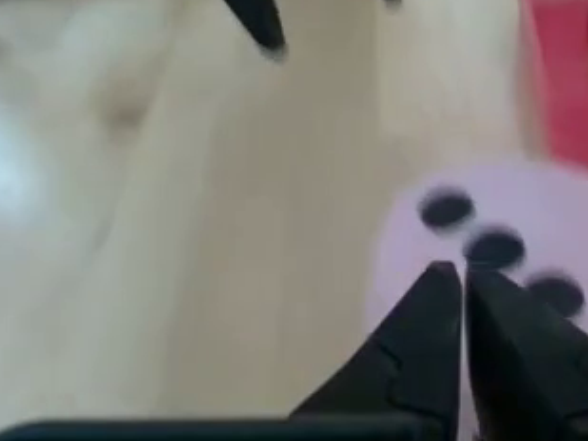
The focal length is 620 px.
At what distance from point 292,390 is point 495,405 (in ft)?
0.577

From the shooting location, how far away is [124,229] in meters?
0.332

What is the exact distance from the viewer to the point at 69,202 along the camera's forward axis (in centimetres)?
35.7

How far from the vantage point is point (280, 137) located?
345mm

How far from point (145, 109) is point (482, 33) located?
210 millimetres

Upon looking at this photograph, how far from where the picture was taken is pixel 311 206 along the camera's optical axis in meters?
0.308

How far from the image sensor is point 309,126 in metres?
0.345

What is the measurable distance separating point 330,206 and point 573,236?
15.4cm

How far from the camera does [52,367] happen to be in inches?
11.43

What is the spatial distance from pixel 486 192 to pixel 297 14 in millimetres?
279

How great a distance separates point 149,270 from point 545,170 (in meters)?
0.197

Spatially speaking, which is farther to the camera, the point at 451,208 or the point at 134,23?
the point at 134,23

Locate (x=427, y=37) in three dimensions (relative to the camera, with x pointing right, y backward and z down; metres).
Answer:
(0.082, -0.369, -0.113)

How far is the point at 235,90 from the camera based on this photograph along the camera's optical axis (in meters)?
0.383

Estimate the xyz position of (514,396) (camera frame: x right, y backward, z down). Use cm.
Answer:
(2.6, -7.1, 2.1)

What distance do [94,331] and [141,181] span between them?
90mm

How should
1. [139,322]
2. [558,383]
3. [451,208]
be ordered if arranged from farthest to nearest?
[139,322]
[451,208]
[558,383]

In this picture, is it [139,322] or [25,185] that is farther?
[25,185]

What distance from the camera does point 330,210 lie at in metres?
0.302

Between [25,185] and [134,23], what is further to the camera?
[134,23]

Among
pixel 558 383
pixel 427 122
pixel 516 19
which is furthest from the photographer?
pixel 516 19

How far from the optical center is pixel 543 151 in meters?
0.288

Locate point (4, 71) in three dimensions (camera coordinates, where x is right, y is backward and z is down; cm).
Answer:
(-19.7, -46.4, -10.5)
